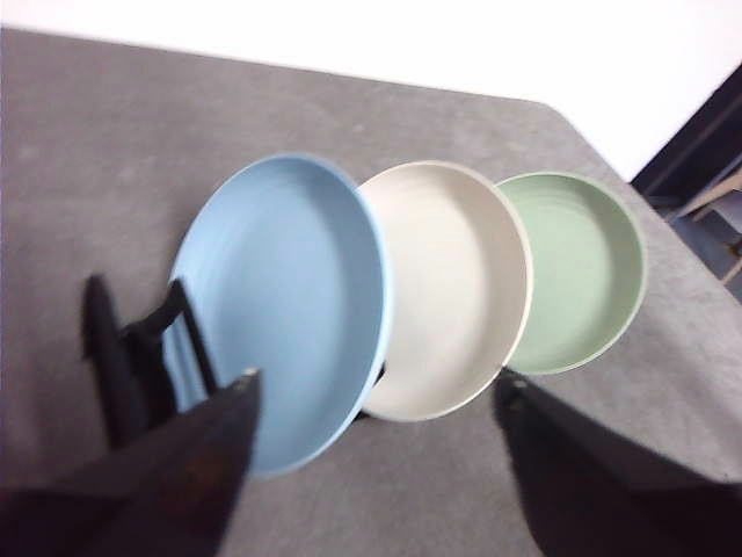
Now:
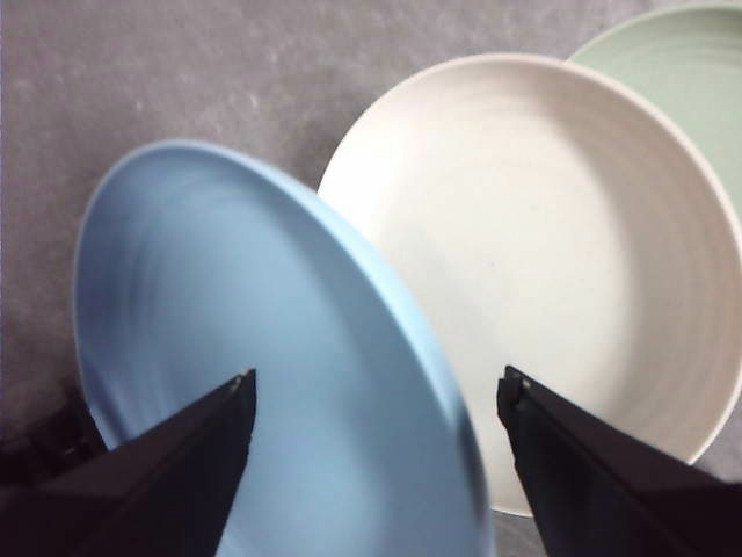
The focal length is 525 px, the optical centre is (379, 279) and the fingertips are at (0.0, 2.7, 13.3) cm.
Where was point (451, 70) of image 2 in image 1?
[417, 167]
